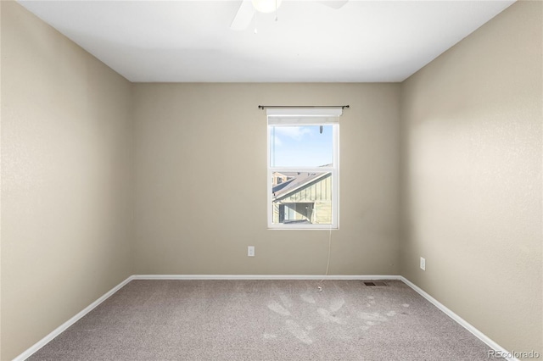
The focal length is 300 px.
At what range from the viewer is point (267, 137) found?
3645 mm

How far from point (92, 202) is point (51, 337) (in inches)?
45.9

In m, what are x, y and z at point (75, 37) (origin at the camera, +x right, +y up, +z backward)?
(-1.63, 1.19, -2.47)

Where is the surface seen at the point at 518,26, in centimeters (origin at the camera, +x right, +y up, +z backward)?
(163, 101, -195)

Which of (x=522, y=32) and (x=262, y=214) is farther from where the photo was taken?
(x=262, y=214)

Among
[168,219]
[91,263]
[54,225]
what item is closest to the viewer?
[54,225]

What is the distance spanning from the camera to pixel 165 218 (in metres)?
3.66

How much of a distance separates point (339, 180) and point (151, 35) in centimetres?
252

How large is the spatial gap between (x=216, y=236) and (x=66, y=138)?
1892 millimetres

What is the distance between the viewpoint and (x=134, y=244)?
144 inches

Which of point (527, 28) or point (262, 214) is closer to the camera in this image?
point (527, 28)

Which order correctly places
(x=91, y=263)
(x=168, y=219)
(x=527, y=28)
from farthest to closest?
1. (x=168, y=219)
2. (x=91, y=263)
3. (x=527, y=28)

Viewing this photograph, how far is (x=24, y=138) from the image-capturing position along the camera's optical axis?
6.72 feet

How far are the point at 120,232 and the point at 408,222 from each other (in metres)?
3.35

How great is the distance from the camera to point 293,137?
377cm

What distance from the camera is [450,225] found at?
2.70 metres

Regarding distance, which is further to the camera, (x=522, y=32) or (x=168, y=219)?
(x=168, y=219)

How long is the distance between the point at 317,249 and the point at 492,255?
1.84m

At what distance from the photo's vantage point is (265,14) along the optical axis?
6.95 ft

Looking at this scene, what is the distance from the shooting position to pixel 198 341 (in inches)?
89.7

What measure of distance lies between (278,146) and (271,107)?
49cm

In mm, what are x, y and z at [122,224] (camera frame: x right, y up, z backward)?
(-1736, -509, -3453)

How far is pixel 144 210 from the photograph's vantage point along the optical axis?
12.0 feet
